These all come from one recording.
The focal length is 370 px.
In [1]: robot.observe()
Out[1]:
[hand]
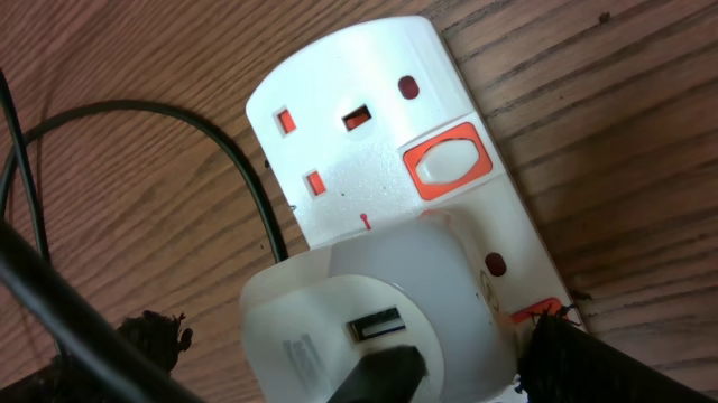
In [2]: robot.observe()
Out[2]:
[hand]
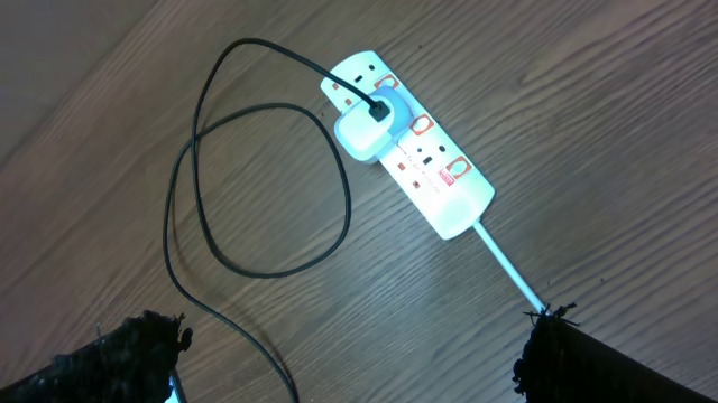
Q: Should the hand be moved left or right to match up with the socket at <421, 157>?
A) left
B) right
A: B
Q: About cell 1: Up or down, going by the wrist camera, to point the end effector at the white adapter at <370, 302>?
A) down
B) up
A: B
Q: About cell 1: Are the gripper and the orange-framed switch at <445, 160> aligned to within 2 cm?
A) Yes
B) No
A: B
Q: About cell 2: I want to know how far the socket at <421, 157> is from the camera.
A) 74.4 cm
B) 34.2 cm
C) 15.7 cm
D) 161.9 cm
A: B
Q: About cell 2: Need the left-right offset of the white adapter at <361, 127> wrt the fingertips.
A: 0.4 cm right
